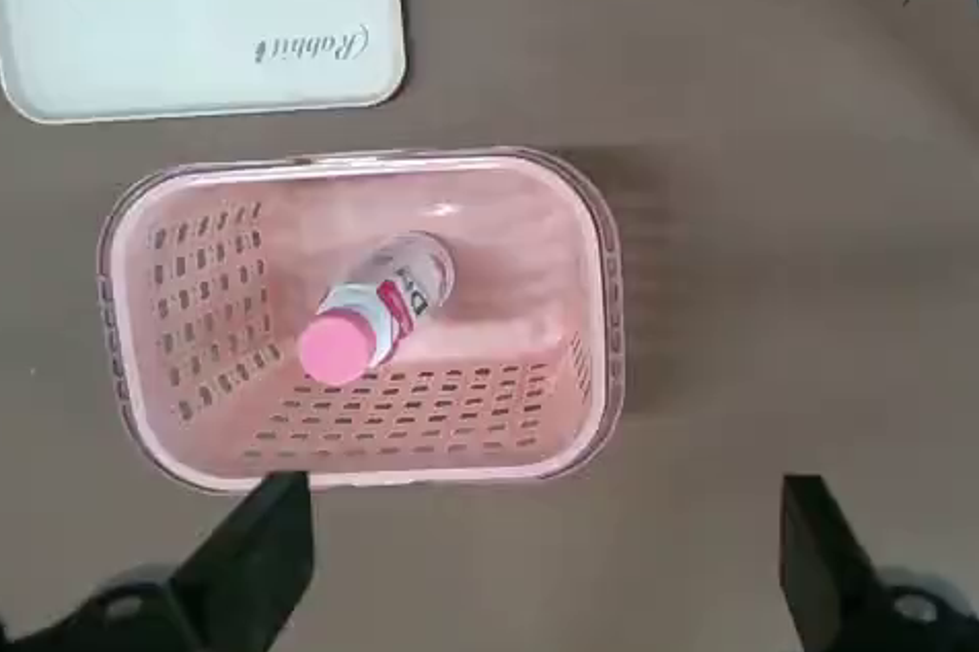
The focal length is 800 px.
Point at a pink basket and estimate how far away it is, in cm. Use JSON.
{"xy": [223, 256], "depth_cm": 55.6}
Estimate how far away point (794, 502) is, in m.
0.135
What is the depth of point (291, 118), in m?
0.612
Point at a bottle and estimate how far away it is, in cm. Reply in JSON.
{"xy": [400, 282], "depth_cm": 49.6}
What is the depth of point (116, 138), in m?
0.614
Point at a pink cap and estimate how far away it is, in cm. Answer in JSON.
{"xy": [336, 344], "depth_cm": 43.0}
